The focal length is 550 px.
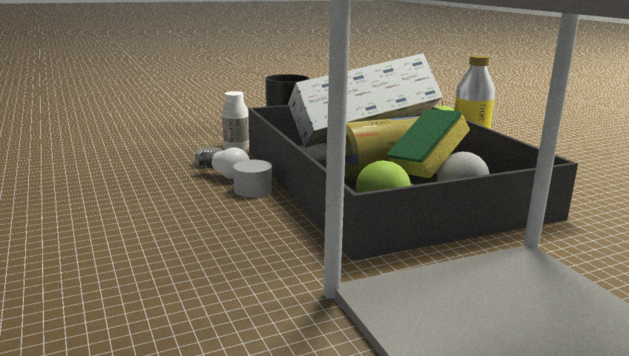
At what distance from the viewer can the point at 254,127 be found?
885 mm

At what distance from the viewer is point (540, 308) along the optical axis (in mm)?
492

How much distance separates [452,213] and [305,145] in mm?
288

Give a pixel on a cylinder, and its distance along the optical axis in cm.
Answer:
(252, 178), 73.9 cm

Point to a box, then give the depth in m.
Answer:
[366, 96], 0.817 m

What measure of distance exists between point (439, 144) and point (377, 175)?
0.371 feet

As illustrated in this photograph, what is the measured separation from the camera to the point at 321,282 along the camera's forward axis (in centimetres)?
54.8

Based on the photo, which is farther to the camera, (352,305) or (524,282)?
(524,282)

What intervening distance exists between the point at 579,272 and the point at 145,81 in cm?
122.3

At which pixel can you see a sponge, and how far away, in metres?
[429,142], 0.715 metres

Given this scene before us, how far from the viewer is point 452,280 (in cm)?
53.4

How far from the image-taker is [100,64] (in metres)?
1.735

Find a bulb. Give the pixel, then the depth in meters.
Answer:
[222,160], 0.789 meters

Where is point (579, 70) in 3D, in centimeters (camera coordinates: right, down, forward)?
(84.7, -34.2, 176.7)

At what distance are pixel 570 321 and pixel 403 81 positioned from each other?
461 millimetres

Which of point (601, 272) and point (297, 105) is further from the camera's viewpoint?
point (297, 105)

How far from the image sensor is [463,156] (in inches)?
27.95

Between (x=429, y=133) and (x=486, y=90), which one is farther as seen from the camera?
(x=486, y=90)

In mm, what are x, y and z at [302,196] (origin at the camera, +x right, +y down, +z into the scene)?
(-16, 24, 711)

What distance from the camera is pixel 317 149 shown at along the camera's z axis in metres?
0.942

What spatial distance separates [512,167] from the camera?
0.769 meters
